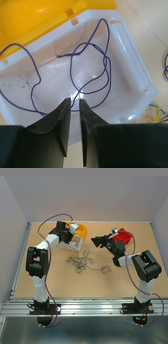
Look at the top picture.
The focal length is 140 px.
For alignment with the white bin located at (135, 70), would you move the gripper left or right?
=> Right.
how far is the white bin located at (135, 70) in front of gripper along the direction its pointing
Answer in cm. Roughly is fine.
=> Roughly 4cm.
